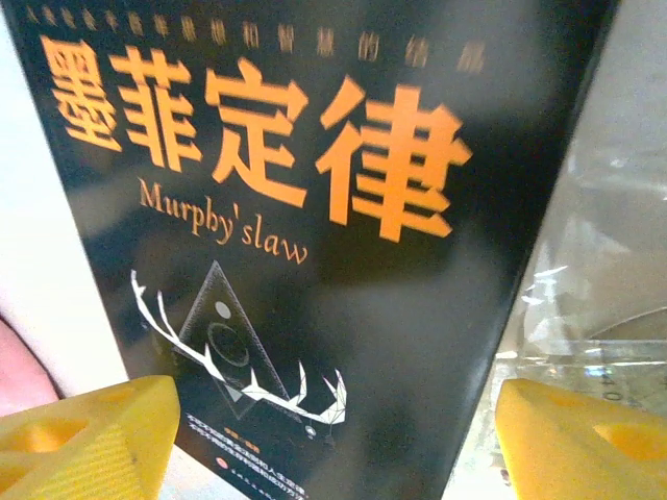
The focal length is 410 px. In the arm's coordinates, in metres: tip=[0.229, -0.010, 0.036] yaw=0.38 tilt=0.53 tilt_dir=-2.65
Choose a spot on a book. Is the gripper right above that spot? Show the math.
Book: pixel (313, 208)
Going straight down, the gripper lands at: (371, 349)
Gap right in the image ≈ -0.017 m
Gap up in the image ≈ 0.037 m
Image right, in the arm's axes = (cos(yaw), sin(yaw)) = (cos(0.38), sin(0.38)) = (0.929, 0.371)
Image up, in the arm's axes = (-sin(yaw), cos(yaw)) = (-0.371, 0.929)
Move = gap right * image right + gap up * image up = -0.017 * (0.929, 0.371) + 0.037 * (-0.371, 0.929) = (-0.030, 0.028) m
Target = tip + move = (0.229, -0.010) + (-0.030, 0.028) = (0.199, 0.018) m
Length of the move = sqrt((-0.030)^2 + 0.028^2) = 0.041 m
Lined up (within 0.02 m)? 0.041 >= 0.02, so no
